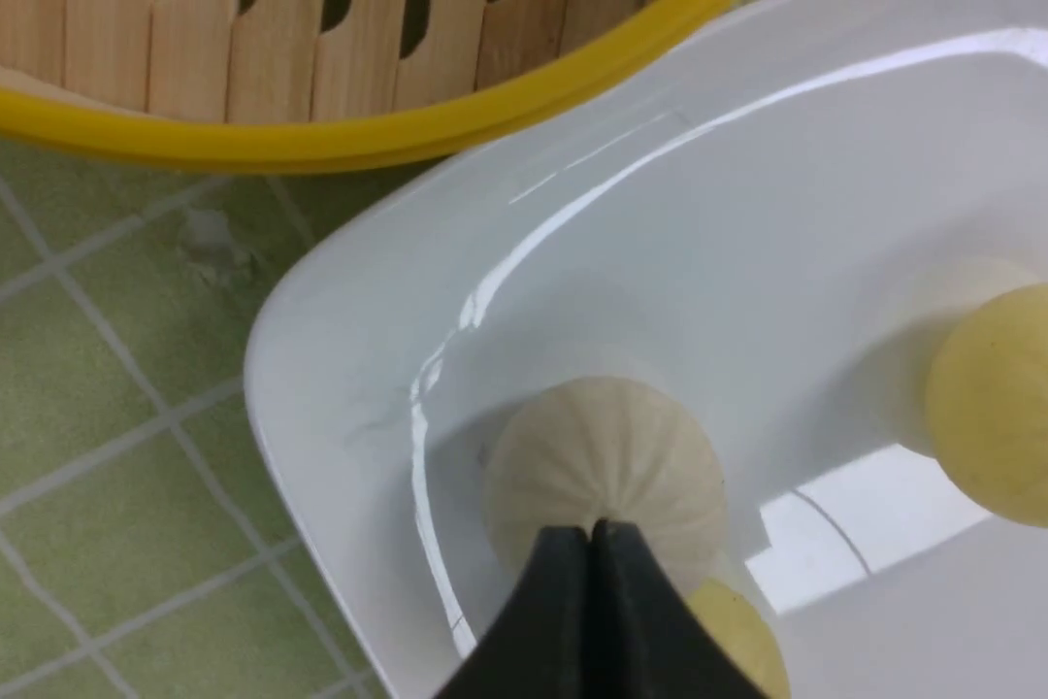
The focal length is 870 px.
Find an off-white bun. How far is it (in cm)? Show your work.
Pixel: (602, 456)
Endpoints: (482, 472), (725, 493)
Size in the image = √((725 − 482)² + (493 − 472)²) = 244 px
Actual size ≈ 5.0 cm
Distance = focal length × actual size / size in the image = 870 × 5.0 / 244 = 17.8 cm
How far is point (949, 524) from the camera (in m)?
0.226
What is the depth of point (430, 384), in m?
0.192
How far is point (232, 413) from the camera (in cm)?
19.5
